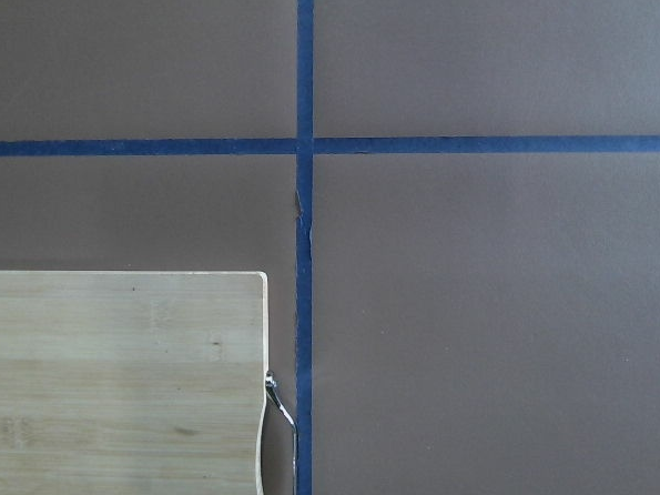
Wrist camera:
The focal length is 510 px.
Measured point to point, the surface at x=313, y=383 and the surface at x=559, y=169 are 20.5 centimetres apart.
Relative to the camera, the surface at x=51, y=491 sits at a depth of 32.1 centimetres.
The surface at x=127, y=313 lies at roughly 31.7 centimetres from the camera.
